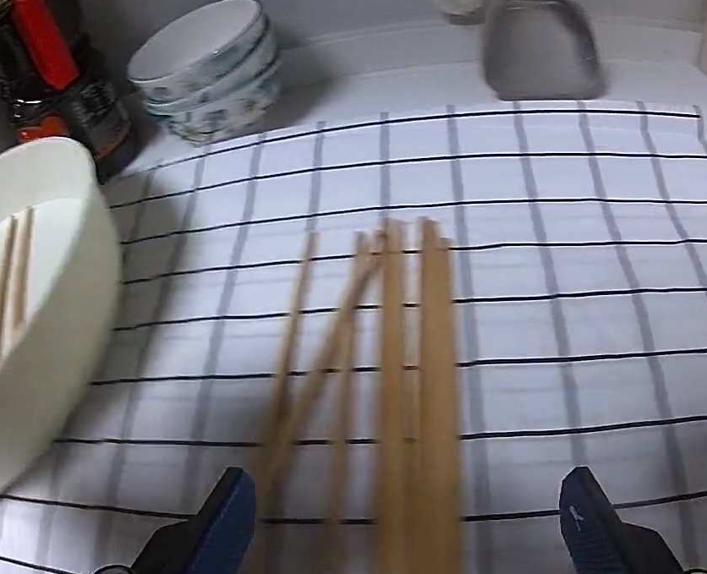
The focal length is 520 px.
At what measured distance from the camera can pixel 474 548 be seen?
19.5 cm

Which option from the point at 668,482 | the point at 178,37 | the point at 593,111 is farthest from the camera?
the point at 178,37

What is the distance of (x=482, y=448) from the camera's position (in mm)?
223

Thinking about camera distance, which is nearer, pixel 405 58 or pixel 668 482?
pixel 668 482

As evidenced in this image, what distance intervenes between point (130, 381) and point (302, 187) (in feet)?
0.56

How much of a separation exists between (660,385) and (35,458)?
13.68 inches

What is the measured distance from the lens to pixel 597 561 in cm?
8.1

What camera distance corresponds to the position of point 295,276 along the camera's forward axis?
0.31m

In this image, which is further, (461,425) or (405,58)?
(405,58)

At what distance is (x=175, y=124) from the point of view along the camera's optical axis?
14.92 inches

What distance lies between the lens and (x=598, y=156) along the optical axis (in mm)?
323

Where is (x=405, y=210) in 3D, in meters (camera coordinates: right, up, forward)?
(0.032, 0.049, 0.328)

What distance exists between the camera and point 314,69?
0.46 m

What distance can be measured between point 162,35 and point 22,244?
207 millimetres

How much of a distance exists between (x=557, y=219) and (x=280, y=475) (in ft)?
0.72

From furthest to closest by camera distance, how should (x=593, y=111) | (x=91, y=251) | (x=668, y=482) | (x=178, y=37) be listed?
(x=178, y=37) → (x=593, y=111) → (x=91, y=251) → (x=668, y=482)

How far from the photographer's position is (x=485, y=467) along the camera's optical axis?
0.22m

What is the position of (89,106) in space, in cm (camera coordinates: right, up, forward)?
(-22.6, 15.8, 38.6)

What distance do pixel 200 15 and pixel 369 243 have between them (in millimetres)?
269

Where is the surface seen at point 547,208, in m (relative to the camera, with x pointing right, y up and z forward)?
(0.120, 0.052, 0.310)

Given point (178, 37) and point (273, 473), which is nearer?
point (273, 473)

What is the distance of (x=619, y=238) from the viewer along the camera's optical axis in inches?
11.22

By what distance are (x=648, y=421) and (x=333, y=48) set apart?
0.40 metres
